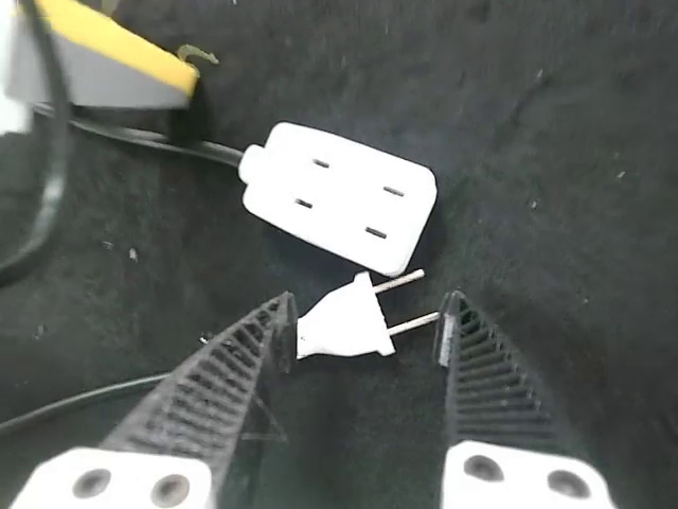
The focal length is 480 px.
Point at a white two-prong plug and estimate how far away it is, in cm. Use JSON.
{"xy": [344, 326], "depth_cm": 14.2}
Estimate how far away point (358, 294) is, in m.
0.144
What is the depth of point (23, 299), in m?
0.166
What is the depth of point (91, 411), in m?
0.157
